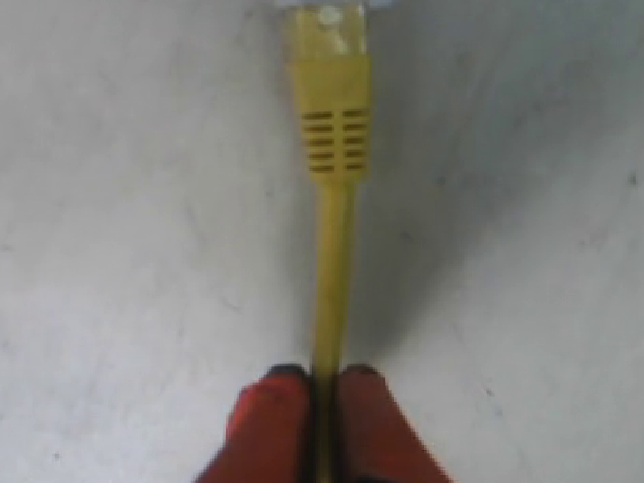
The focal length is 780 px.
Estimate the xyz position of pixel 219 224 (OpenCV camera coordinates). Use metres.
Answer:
(-0.017, -0.003, 0.132)

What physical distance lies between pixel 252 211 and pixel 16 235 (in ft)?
0.129

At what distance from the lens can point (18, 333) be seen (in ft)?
0.441

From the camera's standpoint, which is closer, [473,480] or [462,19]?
[462,19]

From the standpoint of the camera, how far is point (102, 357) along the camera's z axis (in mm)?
137

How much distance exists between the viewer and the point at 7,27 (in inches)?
4.76

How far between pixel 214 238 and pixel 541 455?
0.241 feet

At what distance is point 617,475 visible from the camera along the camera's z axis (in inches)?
5.92

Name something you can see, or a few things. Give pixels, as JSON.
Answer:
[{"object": "yellow cable", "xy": [333, 268]}]

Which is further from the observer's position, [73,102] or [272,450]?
[73,102]

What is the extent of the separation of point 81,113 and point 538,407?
9.6 centimetres

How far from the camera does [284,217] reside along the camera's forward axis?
0.132m

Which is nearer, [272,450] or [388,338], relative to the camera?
[272,450]

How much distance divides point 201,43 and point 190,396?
0.062 m

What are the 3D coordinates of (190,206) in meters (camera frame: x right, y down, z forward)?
(-0.022, -0.006, 0.131)

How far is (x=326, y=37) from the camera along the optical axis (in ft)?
0.354

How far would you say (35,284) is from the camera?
0.132m

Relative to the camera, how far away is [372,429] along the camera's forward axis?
0.311 ft
